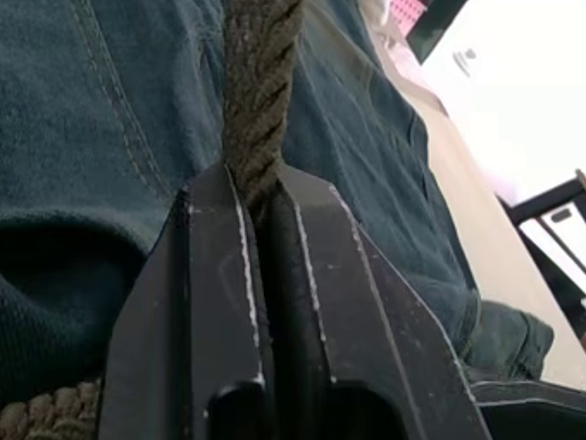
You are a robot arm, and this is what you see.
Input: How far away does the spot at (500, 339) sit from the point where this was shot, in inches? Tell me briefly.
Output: The camera is separated from the spot at (500, 339) by 17 in.
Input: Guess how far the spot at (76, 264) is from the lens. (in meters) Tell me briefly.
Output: The estimated depth of the spot at (76, 264) from the camera is 0.15 m.
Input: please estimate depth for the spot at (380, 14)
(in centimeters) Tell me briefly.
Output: Seen from the camera, the spot at (380, 14) lies at a depth of 63 cm.
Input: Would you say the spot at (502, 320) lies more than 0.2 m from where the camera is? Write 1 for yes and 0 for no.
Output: 1
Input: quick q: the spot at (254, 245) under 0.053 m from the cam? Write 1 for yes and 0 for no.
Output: 0
